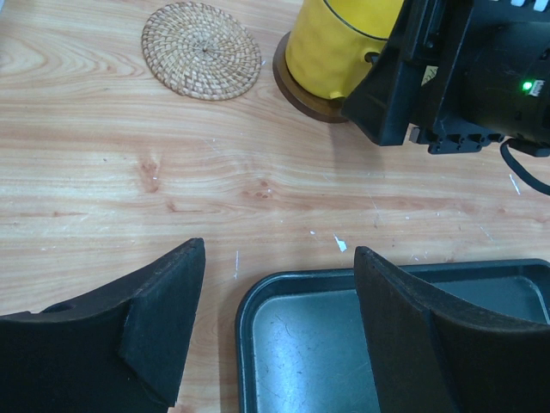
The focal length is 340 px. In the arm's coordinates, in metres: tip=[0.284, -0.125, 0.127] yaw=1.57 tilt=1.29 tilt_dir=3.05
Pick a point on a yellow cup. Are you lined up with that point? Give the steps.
Yellow cup: at (335, 32)
Spot straight below the gripper: (231, 290)
Offset right in the picture: about 0.048 m
Offset up in the picture: about 0.184 m
Picture right, in the arm's axes = (cos(yaw), sin(yaw)) = (cos(1.57), sin(1.57)) = (0.001, 1.000)
Picture up, in the arm's axes = (-sin(yaw), cos(yaw)) = (-1.000, 0.001)
Move = offset right * picture right + offset up * picture up = 0.048 * (0.001, 1.000) + 0.184 * (-1.000, 0.001) = (-0.184, 0.048) m
New position = tip + move = (0.284, -0.125) + (-0.184, 0.048) = (0.100, -0.077) m
Distance to move = sqrt((-0.184)^2 + 0.048^2) = 0.190 m
Lined up (within 0.02 m)? 0.190 >= 0.02, so no
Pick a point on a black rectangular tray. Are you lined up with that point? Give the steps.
Black rectangular tray: at (302, 353)
Spot straight below the gripper: (231, 290)
Offset right in the picture: about 0.058 m
Offset up in the picture: about -0.042 m
Picture right, in the arm's axes = (cos(yaw), sin(yaw)) = (cos(1.57), sin(1.57)) = (0.001, 1.000)
Picture up, in the arm's axes = (-sin(yaw), cos(yaw)) = (-1.000, 0.001)
Move = offset right * picture right + offset up * picture up = 0.058 * (0.001, 1.000) + (-0.042) * (-1.000, 0.001) = (0.042, 0.058) m
New position = tip + move = (0.284, -0.125) + (0.042, 0.058) = (0.326, -0.067) m
Distance to move = sqrt(0.042^2 + 0.058^2) = 0.072 m
Lined up (within 0.02 m)? 0.072 >= 0.02, so no
